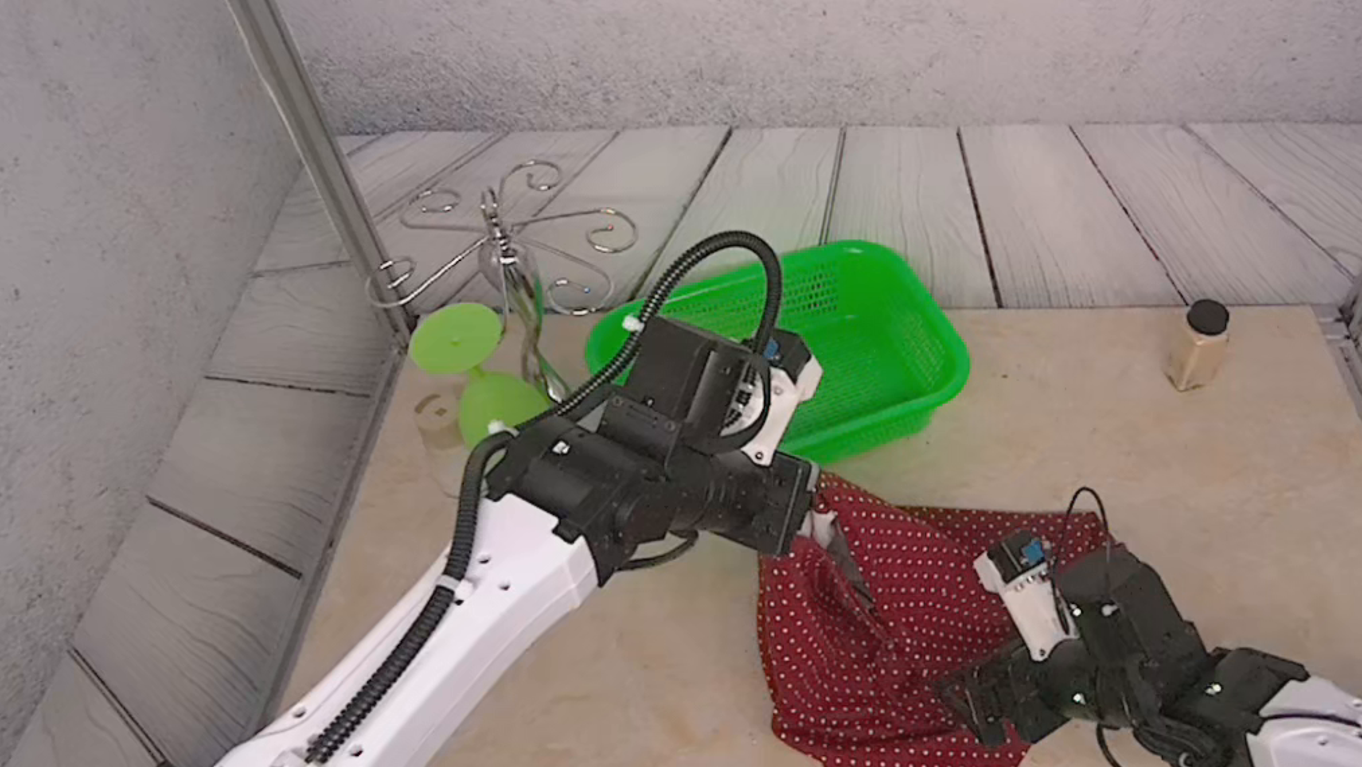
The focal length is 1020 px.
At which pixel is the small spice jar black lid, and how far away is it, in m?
(1191, 366), 1.124 m
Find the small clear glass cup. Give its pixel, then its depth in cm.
(438, 424), 99.9 cm
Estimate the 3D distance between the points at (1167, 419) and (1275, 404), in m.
0.121
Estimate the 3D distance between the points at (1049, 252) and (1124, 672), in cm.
65.6
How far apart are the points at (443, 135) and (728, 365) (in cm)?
65.3
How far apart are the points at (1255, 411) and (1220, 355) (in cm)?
7.8
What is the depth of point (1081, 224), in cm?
118.0
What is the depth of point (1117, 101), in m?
1.060
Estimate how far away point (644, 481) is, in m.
0.539
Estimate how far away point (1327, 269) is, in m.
1.231
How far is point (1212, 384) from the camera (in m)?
1.158
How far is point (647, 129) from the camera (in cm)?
108.2
